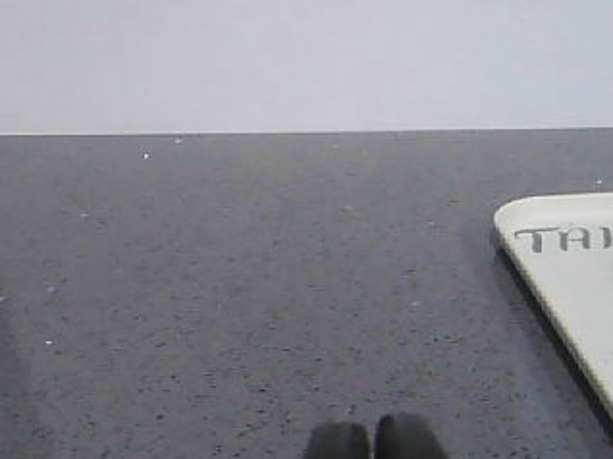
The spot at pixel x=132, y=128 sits 688 millimetres from the camera.
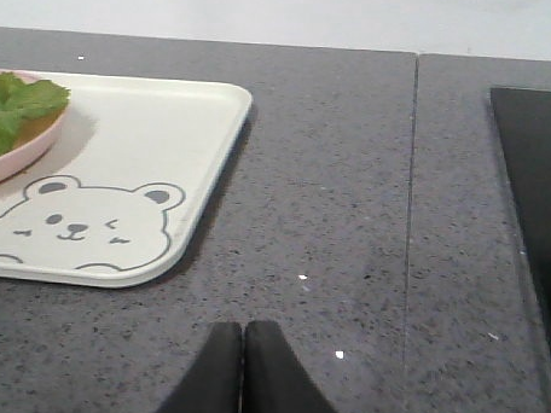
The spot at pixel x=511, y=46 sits 630 millimetres from the camera.
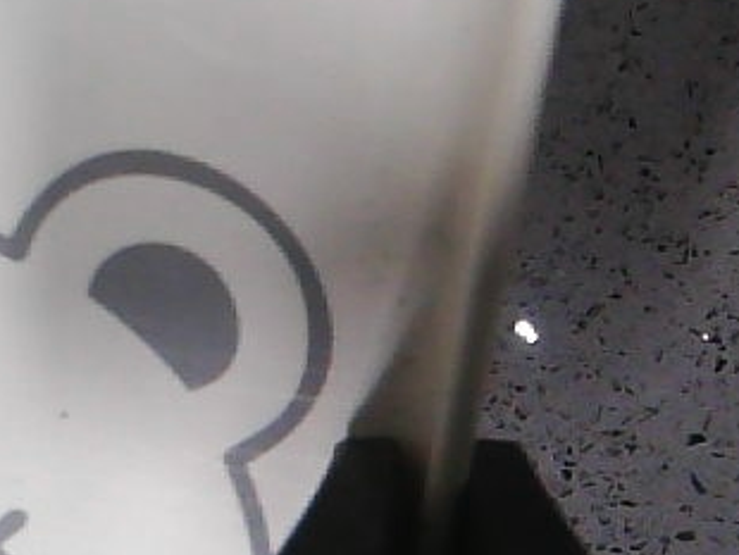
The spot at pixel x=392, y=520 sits 99 millimetres from the camera.
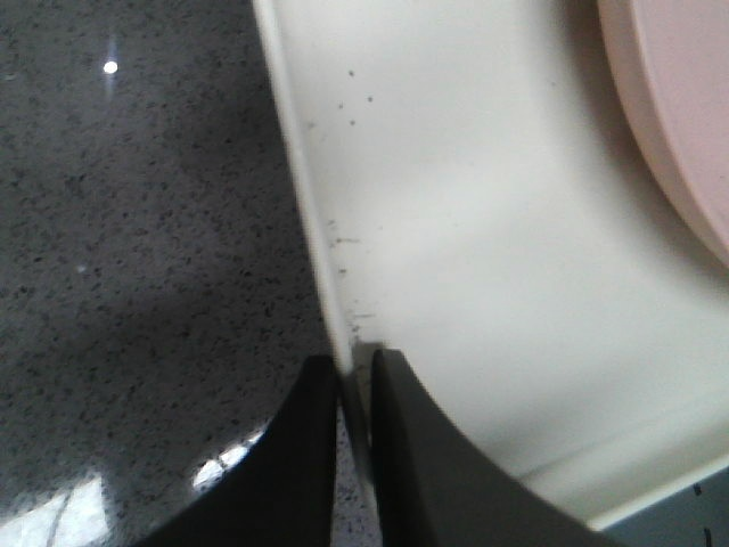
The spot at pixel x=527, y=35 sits 133 millimetres from the camera.
